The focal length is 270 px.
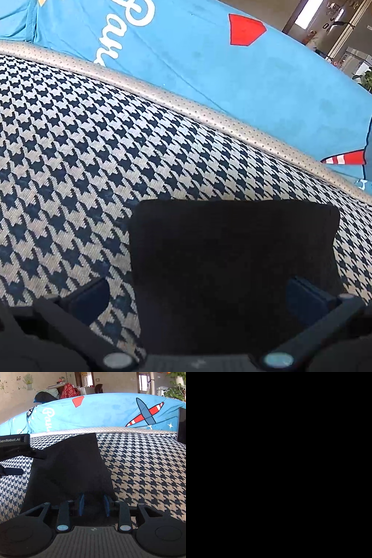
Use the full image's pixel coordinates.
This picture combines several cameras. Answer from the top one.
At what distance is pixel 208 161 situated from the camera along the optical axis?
0.325m

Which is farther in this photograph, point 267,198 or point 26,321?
point 267,198

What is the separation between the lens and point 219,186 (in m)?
0.300

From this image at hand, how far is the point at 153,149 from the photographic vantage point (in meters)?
0.302

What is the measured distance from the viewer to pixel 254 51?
1.225 feet

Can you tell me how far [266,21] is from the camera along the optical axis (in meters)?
3.468

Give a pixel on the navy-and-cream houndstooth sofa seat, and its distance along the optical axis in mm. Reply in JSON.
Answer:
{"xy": [20, 155], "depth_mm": 233}

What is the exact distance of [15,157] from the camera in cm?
22.9

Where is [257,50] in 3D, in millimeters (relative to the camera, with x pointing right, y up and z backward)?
(105, 211, -373)

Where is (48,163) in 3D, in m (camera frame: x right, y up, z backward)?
(-0.131, 0.024, -0.238)

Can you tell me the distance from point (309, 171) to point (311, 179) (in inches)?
0.49

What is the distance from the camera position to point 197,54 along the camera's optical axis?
381 millimetres

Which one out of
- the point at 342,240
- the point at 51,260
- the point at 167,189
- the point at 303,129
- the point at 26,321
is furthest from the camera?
the point at 303,129

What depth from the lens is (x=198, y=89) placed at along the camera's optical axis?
402 mm

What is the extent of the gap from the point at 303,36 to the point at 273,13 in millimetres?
628

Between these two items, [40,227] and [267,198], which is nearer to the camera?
[40,227]

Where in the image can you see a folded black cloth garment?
(231, 267)

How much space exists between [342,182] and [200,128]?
267 mm

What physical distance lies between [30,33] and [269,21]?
4.104 metres
